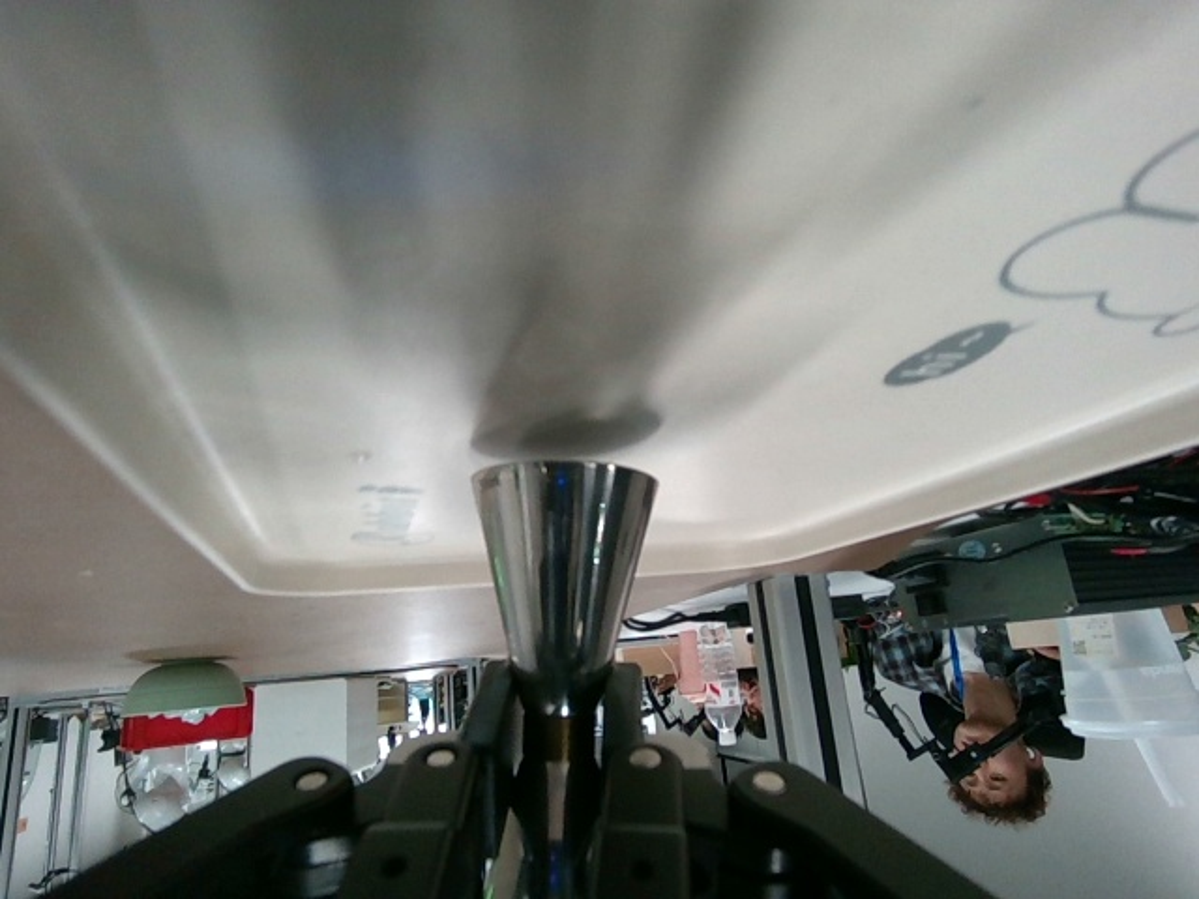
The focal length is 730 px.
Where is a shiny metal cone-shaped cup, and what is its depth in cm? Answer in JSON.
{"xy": [564, 523], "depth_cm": 14.0}
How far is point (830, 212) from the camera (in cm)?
8.6
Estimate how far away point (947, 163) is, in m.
0.079
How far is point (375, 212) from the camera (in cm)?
7.7
